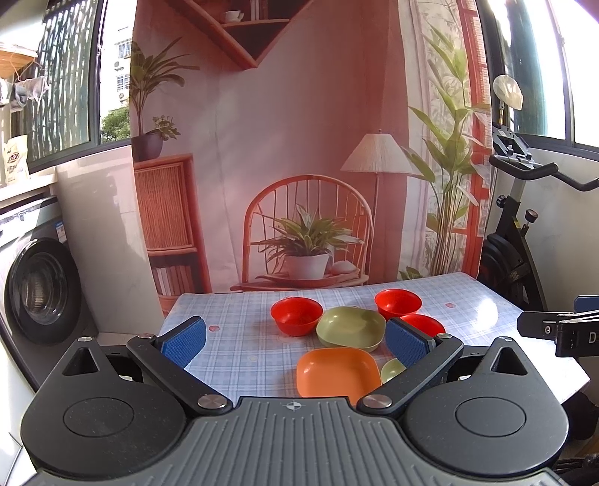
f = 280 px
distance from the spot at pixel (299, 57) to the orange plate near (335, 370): 0.81 m
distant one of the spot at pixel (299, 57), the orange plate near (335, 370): the spot at pixel (299, 57)
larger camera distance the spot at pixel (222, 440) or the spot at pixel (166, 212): the spot at pixel (166, 212)
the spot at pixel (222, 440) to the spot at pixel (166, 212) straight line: 0.86 m
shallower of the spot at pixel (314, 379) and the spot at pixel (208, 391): the spot at pixel (208, 391)
